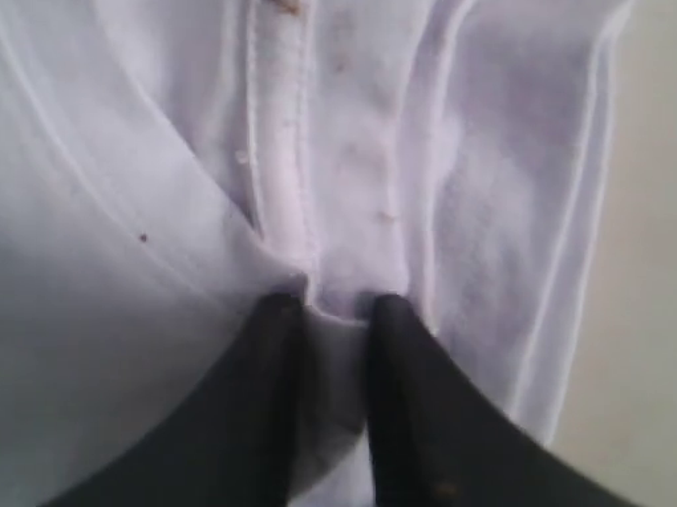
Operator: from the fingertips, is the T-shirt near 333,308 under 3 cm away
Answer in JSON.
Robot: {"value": true}
